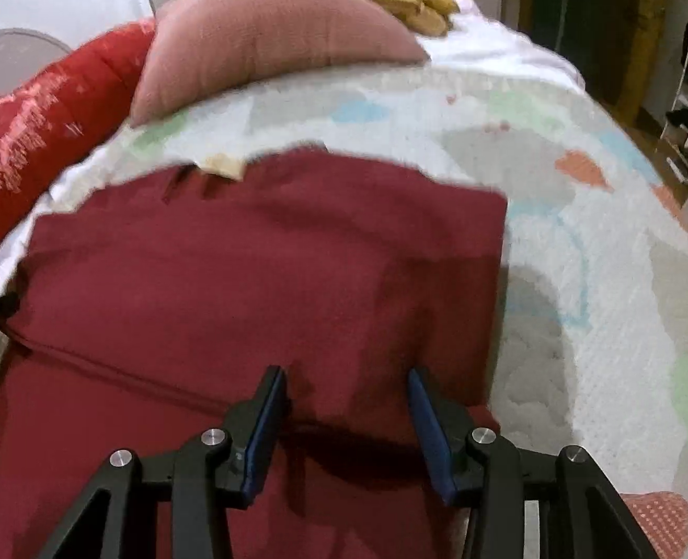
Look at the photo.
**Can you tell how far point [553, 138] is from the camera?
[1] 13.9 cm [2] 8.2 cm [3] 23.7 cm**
[3]

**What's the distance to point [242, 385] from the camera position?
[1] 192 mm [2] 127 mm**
[2]

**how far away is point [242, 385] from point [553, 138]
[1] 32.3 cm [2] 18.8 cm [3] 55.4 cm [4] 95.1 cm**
[1]

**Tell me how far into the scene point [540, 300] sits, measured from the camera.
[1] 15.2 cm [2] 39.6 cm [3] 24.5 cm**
[1]

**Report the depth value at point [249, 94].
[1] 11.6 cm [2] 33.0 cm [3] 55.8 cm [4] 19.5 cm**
[2]

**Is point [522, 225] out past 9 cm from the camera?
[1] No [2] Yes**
[2]

